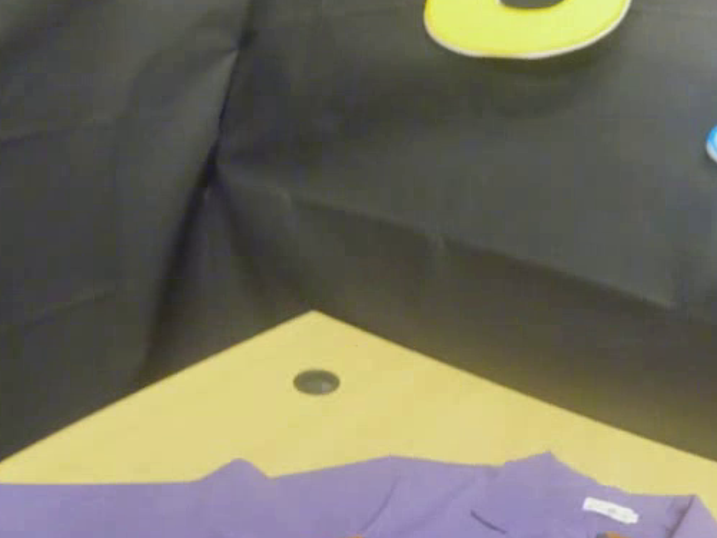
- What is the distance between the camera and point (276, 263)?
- Point (276, 263) sits about 0.718 m away.
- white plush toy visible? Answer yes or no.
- no
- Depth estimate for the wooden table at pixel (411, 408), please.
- I'd estimate 0.464 m.
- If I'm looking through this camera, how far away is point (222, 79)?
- Roughly 0.776 m.
